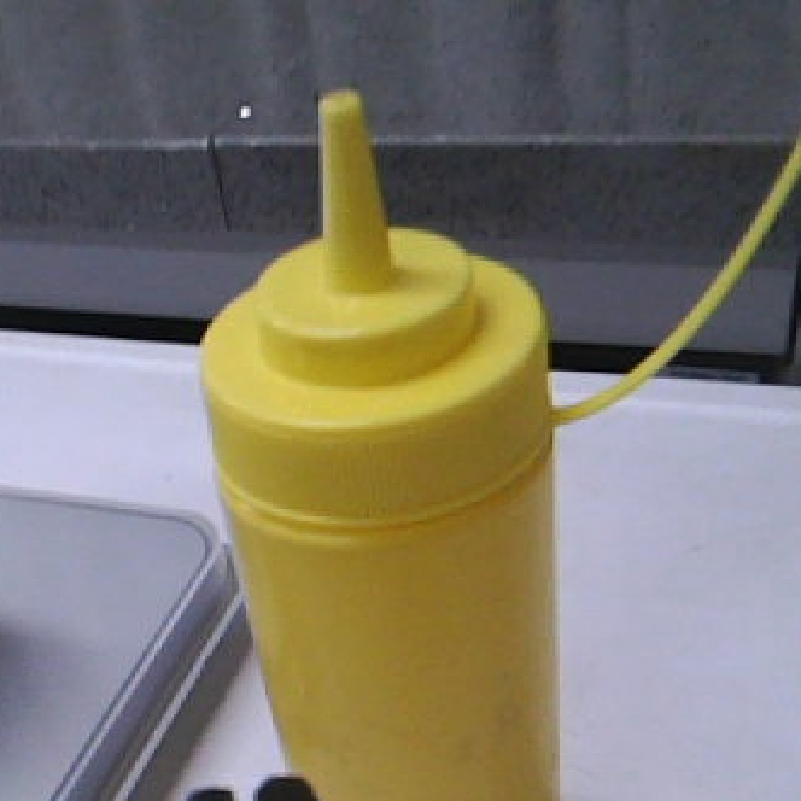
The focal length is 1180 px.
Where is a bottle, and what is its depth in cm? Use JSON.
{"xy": [379, 404], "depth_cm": 19.0}
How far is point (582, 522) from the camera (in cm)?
41.4
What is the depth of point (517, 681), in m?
0.22
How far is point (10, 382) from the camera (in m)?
0.56
